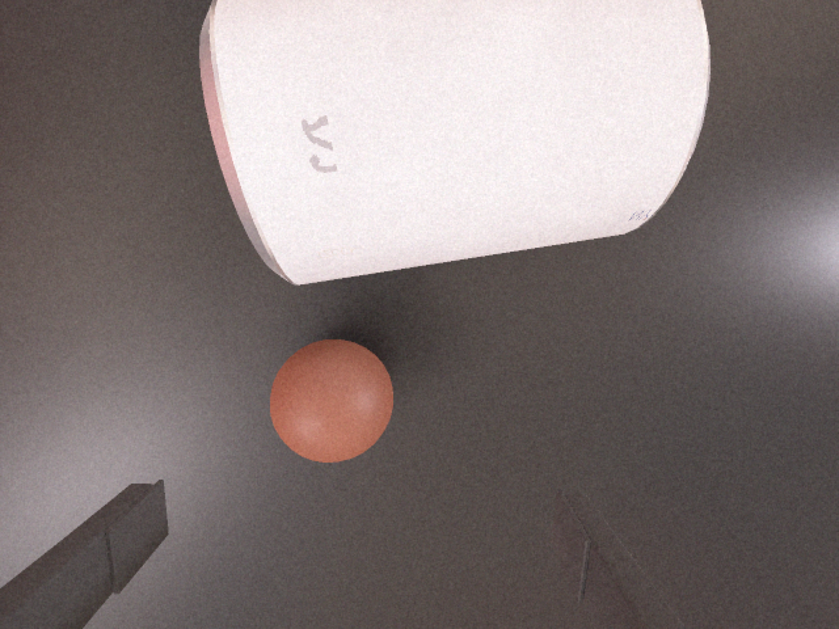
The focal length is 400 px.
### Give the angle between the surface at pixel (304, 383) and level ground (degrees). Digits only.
38

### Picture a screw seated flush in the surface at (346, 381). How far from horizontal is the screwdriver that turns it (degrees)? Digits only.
52

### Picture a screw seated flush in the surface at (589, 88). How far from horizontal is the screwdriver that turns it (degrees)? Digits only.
81

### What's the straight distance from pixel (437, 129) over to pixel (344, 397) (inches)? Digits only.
3

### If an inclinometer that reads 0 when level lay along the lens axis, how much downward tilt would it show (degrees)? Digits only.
80

